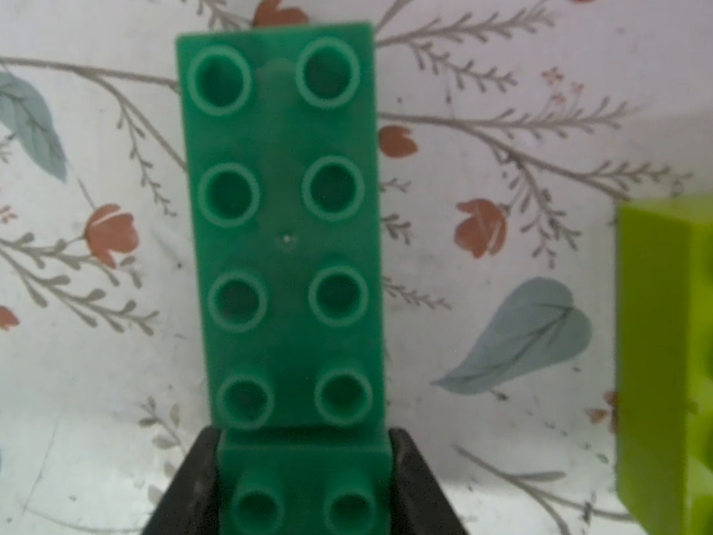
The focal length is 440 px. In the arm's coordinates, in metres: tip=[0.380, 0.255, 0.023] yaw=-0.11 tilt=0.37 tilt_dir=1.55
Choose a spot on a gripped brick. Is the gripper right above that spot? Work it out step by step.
Gripped brick: at (305, 507)
Going straight down, the gripper lands at: (308, 456)
Error right in the image ≈ 0.000 m
Error up in the image ≈ 0.002 m
Image right, in the arm's axes = (cos(yaw), sin(yaw)) = (cos(-0.11), sin(-0.11)) = (0.994, -0.110)
Image up, in the arm's axes = (-sin(yaw), cos(yaw)) = (0.110, 0.994)
Move = error right × image right + error up × image up = 0.000 × (0.994, -0.110) + 0.002 × (0.110, 0.994) = (0.000, 0.002) m
Target = tip + move = (0.380, 0.255) + (0.000, 0.002) = (0.380, 0.257) m
Length of the move = √(0.000² + 0.002²) = 0.002 m
Lined up (within 0.02 m)? 0.002 < 0.02, so yes
